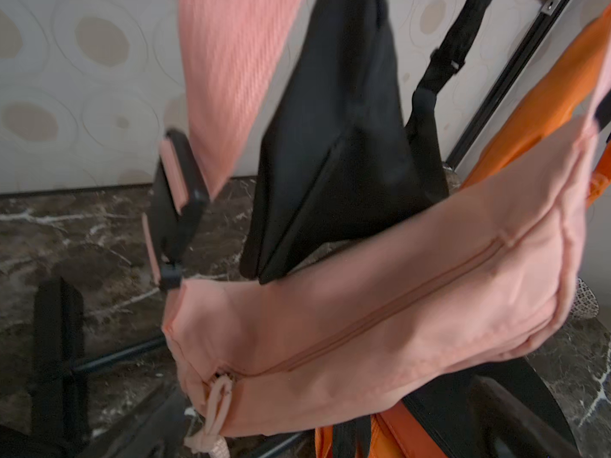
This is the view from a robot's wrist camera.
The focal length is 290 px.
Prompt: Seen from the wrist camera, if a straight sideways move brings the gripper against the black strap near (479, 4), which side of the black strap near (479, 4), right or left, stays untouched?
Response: Right

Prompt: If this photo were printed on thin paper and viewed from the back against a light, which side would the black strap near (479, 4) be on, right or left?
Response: Left

